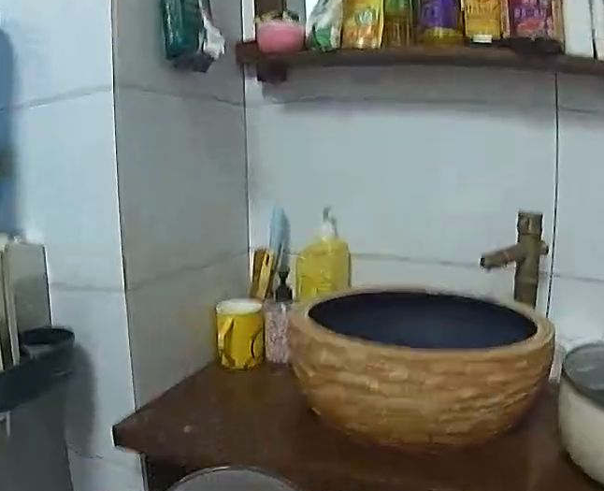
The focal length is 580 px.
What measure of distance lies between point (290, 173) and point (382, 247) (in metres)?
0.228

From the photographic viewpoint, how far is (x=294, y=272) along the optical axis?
107.6 centimetres

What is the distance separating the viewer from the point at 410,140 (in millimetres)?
1033

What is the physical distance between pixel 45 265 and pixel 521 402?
730 mm

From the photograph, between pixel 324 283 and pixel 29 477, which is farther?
pixel 324 283

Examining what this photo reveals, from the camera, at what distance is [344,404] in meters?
0.688

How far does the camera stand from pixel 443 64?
992mm

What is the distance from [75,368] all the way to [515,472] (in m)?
0.679

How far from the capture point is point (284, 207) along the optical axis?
3.714 ft

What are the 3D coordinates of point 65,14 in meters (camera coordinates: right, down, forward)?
(-0.338, -0.367, 0.775)

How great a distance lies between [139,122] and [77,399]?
460 millimetres

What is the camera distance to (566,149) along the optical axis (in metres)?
0.936

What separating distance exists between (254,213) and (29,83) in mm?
512

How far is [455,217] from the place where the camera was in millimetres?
1020

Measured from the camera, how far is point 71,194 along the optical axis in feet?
2.673

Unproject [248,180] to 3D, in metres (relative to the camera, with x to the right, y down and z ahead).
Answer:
(-0.105, -0.131, 1.151)

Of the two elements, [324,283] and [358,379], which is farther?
[324,283]

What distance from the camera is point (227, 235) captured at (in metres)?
1.078

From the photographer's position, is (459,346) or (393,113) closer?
(459,346)

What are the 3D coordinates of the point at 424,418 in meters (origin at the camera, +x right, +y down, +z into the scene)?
(0.147, 0.197, 0.645)

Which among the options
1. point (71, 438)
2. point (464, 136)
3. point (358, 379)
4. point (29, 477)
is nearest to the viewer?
point (358, 379)

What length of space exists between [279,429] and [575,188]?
2.155 feet

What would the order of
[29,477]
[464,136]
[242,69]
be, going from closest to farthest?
[29,477] → [464,136] → [242,69]
